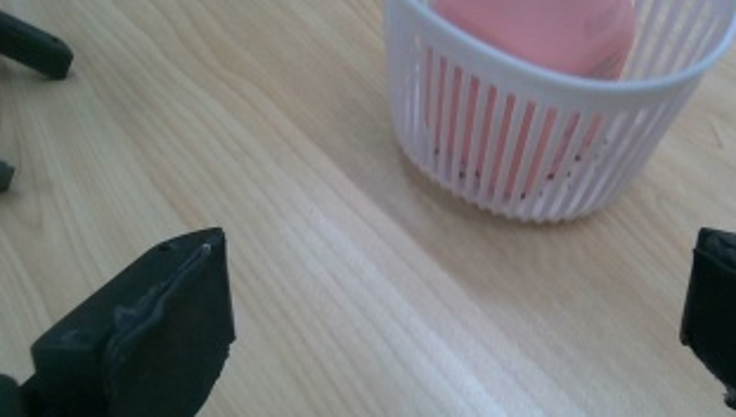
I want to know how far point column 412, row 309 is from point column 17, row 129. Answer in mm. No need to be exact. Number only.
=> 244
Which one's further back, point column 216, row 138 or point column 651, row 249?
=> point column 216, row 138
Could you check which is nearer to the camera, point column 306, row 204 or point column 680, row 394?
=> point column 680, row 394
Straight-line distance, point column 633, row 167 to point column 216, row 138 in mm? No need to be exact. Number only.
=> 203
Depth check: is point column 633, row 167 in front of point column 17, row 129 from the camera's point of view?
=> yes
